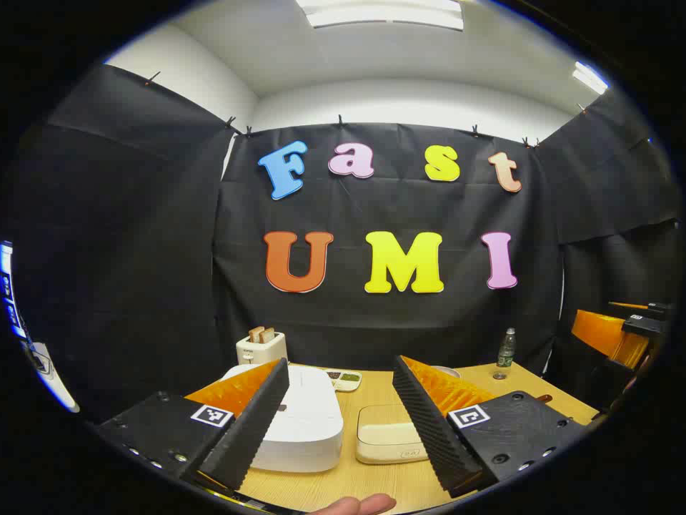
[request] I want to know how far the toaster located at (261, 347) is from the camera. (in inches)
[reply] 25.0 inches
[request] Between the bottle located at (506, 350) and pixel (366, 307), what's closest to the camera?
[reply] the bottle located at (506, 350)
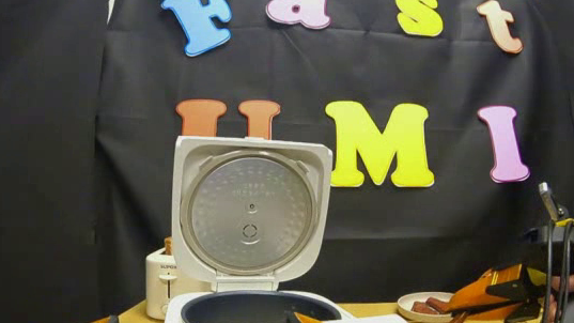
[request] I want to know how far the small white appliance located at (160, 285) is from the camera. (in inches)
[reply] 23.7 inches
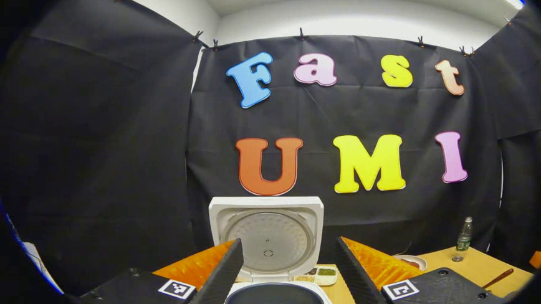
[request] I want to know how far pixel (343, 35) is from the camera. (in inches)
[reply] 35.5 inches
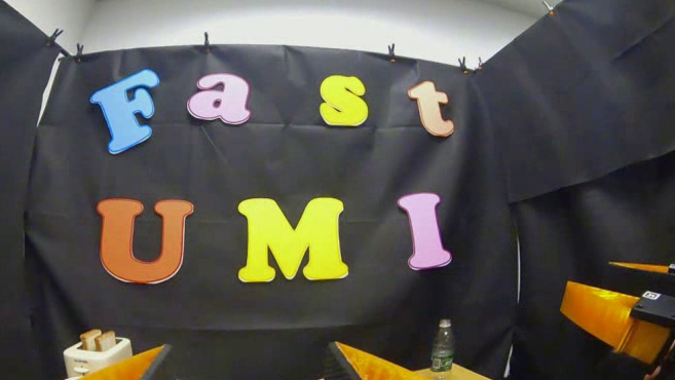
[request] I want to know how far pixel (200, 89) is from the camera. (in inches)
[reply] 39.7 inches
